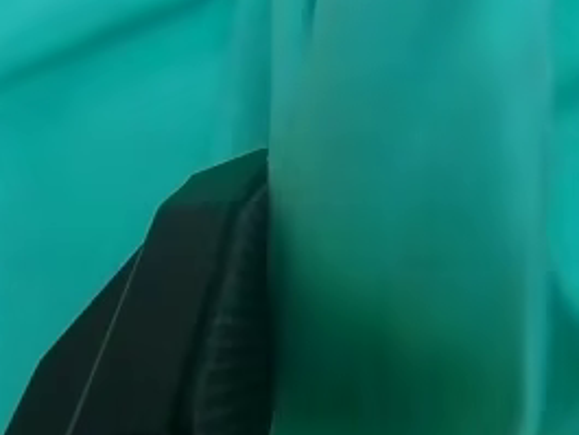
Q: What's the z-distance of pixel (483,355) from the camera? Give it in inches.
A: around 3.1 in
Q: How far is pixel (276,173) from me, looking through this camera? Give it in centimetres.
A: around 8.0 cm
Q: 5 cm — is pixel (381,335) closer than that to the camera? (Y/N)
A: N
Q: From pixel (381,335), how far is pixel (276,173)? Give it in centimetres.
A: around 1.7 cm
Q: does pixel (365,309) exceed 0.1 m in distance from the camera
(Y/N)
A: N
